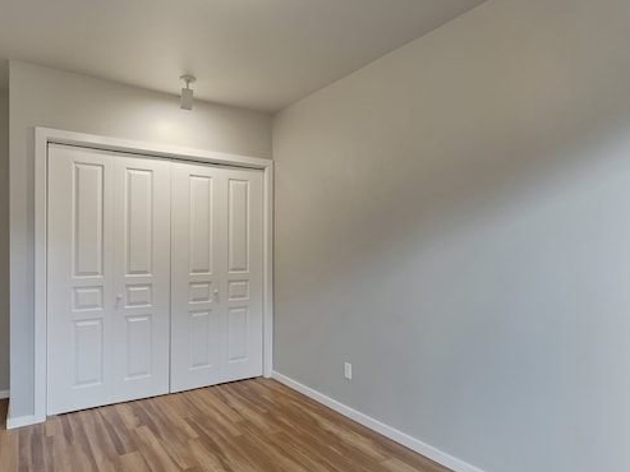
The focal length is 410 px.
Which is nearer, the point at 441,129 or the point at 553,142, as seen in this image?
the point at 553,142

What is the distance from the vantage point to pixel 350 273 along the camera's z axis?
3.24 metres

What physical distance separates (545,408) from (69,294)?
324 centimetres

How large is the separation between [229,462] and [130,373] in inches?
55.6

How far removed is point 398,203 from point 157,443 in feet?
7.49

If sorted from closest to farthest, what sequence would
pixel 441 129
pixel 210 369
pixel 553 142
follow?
pixel 553 142, pixel 441 129, pixel 210 369

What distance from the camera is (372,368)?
3019mm

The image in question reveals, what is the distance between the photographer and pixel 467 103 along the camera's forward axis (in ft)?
8.09

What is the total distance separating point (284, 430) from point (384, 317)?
109 cm

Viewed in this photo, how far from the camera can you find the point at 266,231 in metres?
4.15

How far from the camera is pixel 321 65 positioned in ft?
10.3

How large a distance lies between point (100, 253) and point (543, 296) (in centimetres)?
309

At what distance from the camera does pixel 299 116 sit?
12.6 feet

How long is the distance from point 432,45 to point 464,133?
0.65 meters

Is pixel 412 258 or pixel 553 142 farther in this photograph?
pixel 412 258

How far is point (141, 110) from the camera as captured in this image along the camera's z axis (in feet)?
11.3

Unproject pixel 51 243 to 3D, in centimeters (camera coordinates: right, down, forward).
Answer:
(-201, 5, 302)

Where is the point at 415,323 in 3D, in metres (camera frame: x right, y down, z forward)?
(0.65, 0.57, 2.72)

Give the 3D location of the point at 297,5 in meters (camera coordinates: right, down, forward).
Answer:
(-0.11, -1.29, 2.34)

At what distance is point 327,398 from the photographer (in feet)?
11.2

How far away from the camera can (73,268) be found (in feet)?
10.2

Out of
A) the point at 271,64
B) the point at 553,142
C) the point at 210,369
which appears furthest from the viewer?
the point at 210,369
